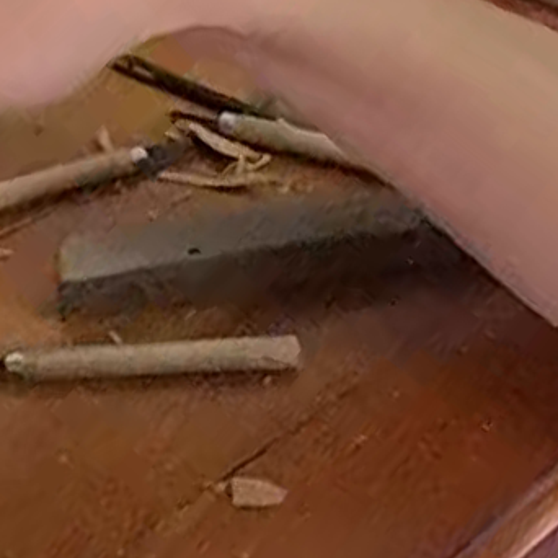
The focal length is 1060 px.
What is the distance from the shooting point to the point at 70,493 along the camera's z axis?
1.172 feet

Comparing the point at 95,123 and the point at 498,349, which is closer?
the point at 498,349

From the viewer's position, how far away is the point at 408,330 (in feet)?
1.300

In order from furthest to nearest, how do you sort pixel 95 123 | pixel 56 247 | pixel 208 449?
pixel 95 123 > pixel 56 247 > pixel 208 449

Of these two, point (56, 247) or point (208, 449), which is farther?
point (56, 247)

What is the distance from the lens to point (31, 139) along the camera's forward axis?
44.8 cm

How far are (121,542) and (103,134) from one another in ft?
0.580

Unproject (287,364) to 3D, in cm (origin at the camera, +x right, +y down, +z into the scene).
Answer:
(0.3, 3.0, 38.8)

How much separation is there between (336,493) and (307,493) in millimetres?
11

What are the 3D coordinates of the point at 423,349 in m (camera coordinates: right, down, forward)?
(0.053, 0.025, 0.396)

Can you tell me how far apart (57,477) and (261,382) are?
0.078 m

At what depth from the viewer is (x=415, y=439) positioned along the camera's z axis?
0.385 meters

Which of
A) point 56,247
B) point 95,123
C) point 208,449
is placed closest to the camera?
point 208,449

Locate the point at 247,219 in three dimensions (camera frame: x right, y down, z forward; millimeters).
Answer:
(-12, -23, 404)

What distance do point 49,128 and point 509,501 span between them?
0.238 metres

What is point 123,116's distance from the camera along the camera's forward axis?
45.6 cm

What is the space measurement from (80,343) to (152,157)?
0.308 feet

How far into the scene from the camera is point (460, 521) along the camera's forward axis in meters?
0.377

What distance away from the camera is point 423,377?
1.291 ft

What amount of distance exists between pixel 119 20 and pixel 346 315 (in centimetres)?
17.4

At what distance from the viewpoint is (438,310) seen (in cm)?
39.9

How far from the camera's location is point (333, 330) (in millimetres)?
393

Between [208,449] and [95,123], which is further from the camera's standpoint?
[95,123]
